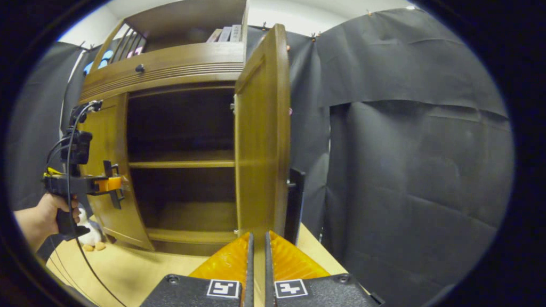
How far is the point at (200, 150) from where the picture was taken? Answer in cm. Reply in plain English. Around 60.3 centimeters.
Compared with the point at (193, 164), is the point at (132, 110) closer to the camera? no
please estimate depth for the point at (137, 144)
Answer in cm. Reply in plain English. Somewhere near 57.2 centimeters.
Camera-to-point at (397, 114) range? Answer in cm. Reply in plain English. 54.9 centimeters, roughly.
Please estimate how far the point at (304, 283) lies from the point at (193, 164). Answer in cm. Reply in plain English. Roughly 40.4 centimeters in a straight line.
How far does the point at (229, 162) lie from the point of view of this shot? Answer in cm. Reply in plain English. The point at (229, 162) sits about 42.4 centimeters away.
how far away is the point at (304, 283) from the camera in this shot
Answer in cm. Reply in plain English. I'd say 5.8 centimeters.
